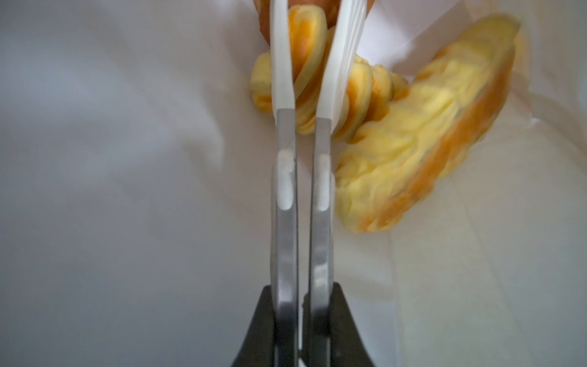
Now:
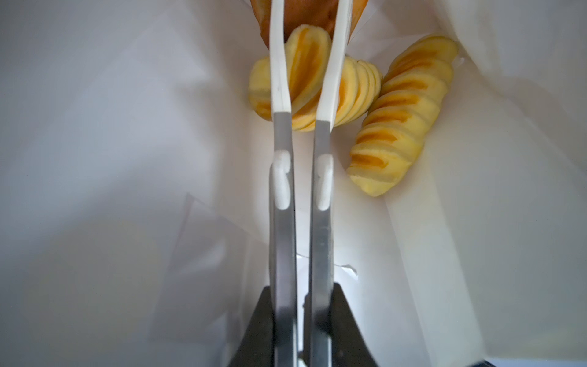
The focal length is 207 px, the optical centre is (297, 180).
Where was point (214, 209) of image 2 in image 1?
[127, 297]
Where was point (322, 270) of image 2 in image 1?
moved
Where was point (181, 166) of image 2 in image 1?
[77, 225]
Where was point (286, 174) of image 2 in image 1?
moved
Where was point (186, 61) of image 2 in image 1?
[121, 67]
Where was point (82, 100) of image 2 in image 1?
out of view
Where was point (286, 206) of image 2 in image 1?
moved
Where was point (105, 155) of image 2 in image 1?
out of view
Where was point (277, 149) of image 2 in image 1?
moved
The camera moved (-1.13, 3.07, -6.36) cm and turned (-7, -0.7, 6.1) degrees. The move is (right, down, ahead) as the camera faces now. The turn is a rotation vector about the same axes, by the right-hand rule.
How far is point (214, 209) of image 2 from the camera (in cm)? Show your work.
In image 1: (127, 297)
Lens distortion: small, but non-square pixels can throw off triangulation
Estimated depth ≈ 18.4 cm
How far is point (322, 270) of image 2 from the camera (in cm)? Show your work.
In image 1: it moved, so can't triangulate
Estimated depth ≈ 7.4 cm
